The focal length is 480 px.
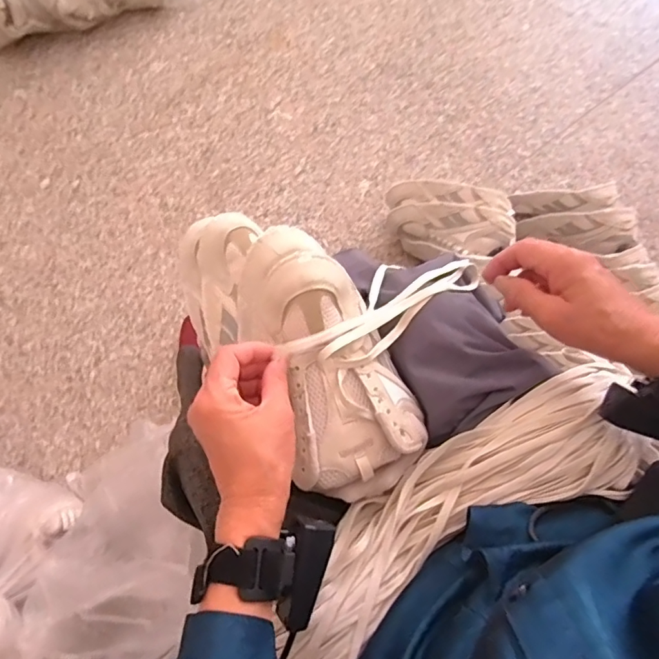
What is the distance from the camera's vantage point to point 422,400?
1.439 ft

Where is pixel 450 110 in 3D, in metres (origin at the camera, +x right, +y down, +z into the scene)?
(0.258, -0.467, 1.033)

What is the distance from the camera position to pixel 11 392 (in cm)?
90.0

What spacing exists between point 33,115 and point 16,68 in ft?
0.409

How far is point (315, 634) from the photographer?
378 mm

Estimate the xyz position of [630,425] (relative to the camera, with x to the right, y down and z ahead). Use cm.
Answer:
(22.9, 7.3, 36.8)

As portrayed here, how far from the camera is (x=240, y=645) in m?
0.279

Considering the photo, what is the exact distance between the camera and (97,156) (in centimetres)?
102.5

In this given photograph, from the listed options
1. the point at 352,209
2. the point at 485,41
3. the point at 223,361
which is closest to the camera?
the point at 223,361

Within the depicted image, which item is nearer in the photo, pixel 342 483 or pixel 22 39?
pixel 342 483

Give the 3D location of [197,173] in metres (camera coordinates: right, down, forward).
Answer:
(-0.274, -0.324, 1.007)

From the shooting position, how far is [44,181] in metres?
1.010

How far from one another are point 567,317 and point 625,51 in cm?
104.1

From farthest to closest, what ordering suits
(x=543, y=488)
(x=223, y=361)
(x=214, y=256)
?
(x=214, y=256), (x=543, y=488), (x=223, y=361)

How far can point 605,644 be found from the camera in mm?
229

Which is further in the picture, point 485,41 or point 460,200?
point 485,41

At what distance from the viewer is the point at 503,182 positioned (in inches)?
38.53

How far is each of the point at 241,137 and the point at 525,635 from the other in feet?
3.315

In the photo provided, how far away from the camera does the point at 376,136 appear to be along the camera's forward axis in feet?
3.339

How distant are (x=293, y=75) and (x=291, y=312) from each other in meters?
0.865

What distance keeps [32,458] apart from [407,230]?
782mm

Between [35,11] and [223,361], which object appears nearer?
[223,361]

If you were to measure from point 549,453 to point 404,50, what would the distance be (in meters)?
1.003
